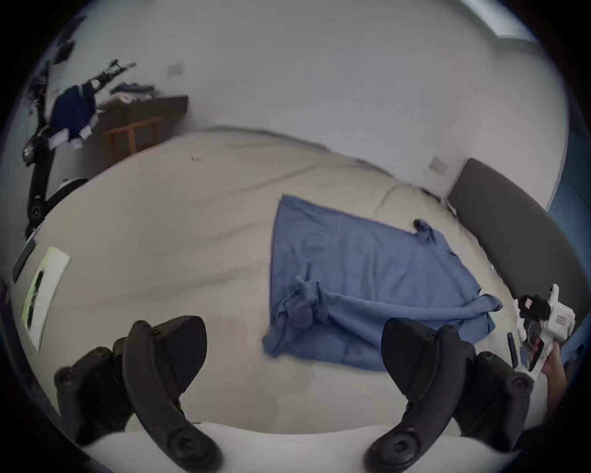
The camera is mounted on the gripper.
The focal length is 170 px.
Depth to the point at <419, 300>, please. Approx. 283 mm
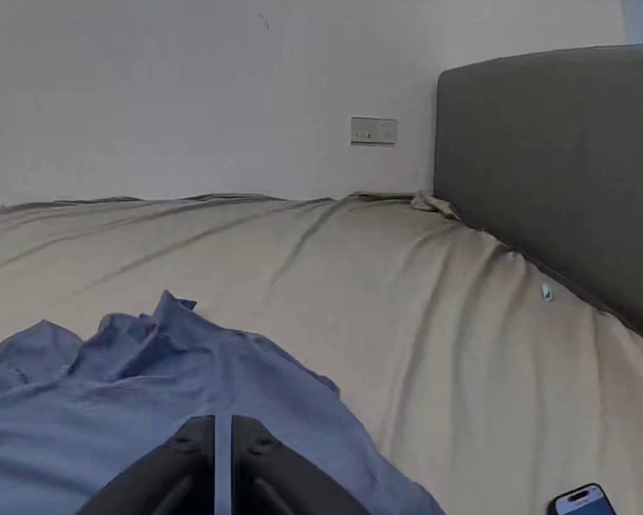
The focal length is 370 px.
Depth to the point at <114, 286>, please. Approx. 556 mm
